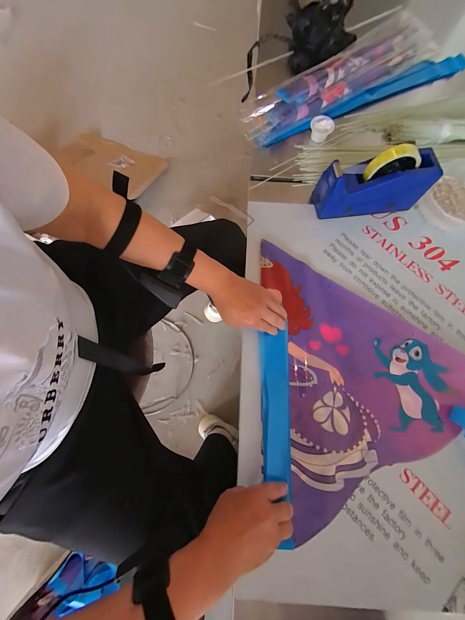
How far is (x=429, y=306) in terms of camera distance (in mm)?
450

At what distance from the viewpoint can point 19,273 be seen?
17.9 cm

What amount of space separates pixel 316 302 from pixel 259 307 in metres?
0.132

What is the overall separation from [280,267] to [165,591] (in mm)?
462

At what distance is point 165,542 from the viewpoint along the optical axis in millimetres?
288

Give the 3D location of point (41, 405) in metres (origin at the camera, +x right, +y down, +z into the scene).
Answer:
(-0.168, 0.083, 0.202)

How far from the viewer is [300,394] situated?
404 mm

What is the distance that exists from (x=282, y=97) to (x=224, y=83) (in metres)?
0.766

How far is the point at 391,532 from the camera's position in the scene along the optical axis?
1.163 feet

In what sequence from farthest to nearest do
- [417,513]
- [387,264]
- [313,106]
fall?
1. [313,106]
2. [387,264]
3. [417,513]

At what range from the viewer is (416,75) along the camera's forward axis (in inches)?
23.10

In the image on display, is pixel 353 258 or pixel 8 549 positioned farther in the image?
pixel 8 549

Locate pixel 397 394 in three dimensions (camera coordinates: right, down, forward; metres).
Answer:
(0.289, 0.148, 0.405)

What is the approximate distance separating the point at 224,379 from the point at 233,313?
20.95 inches

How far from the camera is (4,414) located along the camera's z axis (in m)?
0.175

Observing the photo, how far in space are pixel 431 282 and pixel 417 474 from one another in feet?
1.140

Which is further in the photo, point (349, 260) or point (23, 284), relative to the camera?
point (349, 260)

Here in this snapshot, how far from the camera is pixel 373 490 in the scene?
36.7 centimetres

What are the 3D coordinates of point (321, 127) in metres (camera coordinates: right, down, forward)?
(0.202, -0.417, 0.527)

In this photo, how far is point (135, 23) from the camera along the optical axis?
0.659m

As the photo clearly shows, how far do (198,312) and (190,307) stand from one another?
0.112 feet

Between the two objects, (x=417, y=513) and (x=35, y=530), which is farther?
(x=417, y=513)

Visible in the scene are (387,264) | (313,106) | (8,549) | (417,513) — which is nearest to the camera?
(417,513)
